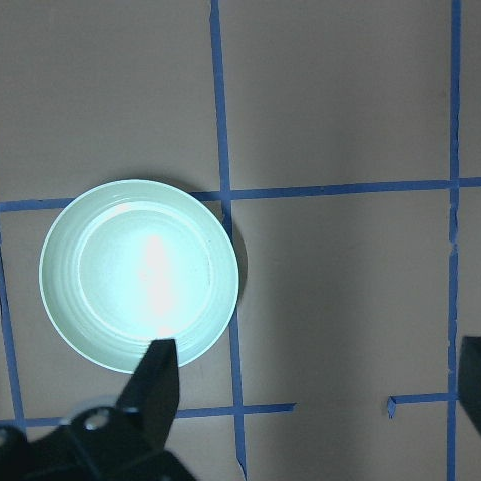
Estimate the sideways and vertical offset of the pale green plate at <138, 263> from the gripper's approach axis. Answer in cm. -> left: 16.7 centimeters, down: 5.3 centimeters
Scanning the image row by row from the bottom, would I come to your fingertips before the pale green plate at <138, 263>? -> yes
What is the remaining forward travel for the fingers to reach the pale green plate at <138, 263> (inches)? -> ~12.4 inches
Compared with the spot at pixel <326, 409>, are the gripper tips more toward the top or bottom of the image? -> top
